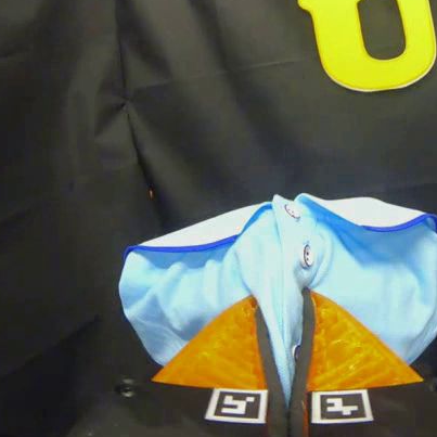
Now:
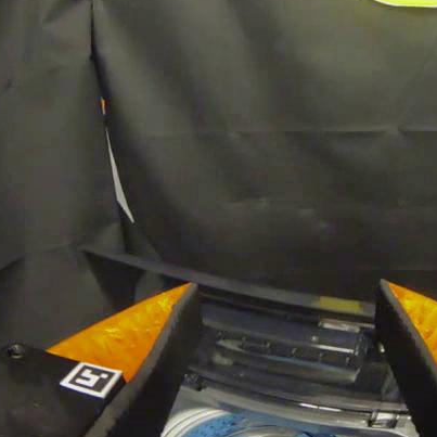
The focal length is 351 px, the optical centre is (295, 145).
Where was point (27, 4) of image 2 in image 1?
[74, 119]
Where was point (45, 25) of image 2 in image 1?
[95, 138]
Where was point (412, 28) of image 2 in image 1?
[385, 108]
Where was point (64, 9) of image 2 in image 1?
[107, 121]
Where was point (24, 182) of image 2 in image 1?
[99, 261]
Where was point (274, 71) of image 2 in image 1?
[284, 156]
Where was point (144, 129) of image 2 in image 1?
[189, 210]
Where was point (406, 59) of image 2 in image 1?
[384, 133]
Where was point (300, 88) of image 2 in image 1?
[306, 166]
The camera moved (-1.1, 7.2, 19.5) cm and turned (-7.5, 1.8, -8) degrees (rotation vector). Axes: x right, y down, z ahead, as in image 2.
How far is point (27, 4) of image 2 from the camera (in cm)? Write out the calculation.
Same point in image 1: (74, 119)
Lens distortion: too large to triangulate
Depth ≈ 43.3 cm
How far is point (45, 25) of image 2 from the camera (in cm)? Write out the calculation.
Same point in image 1: (95, 138)
Lens distortion: too large to triangulate
Depth ≈ 48.1 cm
